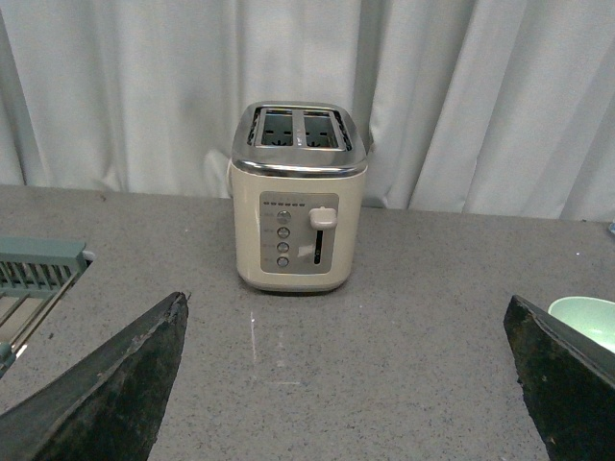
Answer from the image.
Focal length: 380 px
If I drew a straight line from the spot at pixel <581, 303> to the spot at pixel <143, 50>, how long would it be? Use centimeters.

69 cm.

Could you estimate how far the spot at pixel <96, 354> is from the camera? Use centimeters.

7 cm.

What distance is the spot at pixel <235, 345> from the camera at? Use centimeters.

42 cm.

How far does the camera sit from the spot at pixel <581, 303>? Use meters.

0.45 m.

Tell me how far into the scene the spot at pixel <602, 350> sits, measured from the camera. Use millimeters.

76 mm.

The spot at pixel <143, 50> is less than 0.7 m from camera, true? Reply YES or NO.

YES.

